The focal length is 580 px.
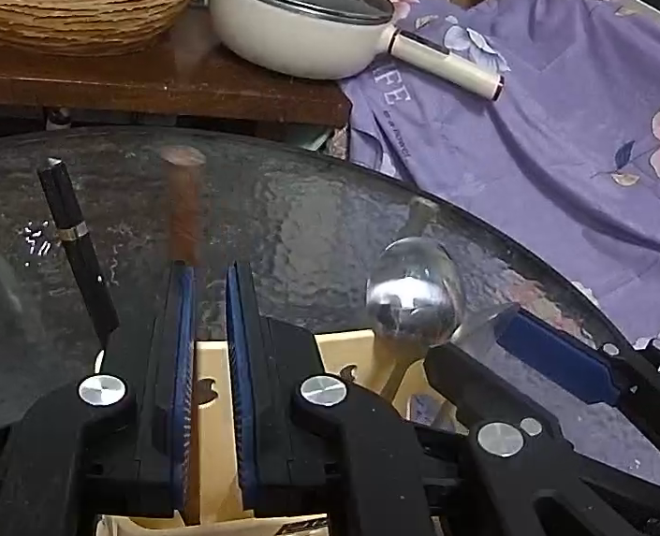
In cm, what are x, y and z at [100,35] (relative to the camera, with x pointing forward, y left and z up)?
(63.1, 28.2, 28.5)

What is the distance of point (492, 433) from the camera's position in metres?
0.080

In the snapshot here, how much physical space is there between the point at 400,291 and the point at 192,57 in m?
0.650

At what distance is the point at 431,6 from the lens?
2.945 ft

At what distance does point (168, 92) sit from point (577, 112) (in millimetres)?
671

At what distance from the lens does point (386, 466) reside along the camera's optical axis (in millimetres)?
73

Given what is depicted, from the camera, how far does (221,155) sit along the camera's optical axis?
59.2cm

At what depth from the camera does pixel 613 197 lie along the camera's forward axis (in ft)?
2.641

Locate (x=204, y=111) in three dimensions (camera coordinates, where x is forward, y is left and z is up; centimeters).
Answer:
(70.6, 16.0, 19.9)

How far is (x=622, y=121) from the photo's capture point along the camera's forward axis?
2.873 feet

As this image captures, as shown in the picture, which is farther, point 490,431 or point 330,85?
point 330,85

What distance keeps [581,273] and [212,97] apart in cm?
58.0

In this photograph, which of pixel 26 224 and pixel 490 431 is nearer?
pixel 490 431

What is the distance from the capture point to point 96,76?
63.5 centimetres

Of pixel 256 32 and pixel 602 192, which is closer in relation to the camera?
pixel 256 32

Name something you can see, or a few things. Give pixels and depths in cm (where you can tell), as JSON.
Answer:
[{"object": "metal ladle", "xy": [415, 303], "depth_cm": 22.2}, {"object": "black-handled utensil", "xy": [80, 256], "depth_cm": 15.4}, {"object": "brown wooden stick", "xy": [181, 214]}]

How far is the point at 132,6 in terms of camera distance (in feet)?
2.049

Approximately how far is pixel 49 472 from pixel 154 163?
1.699 feet
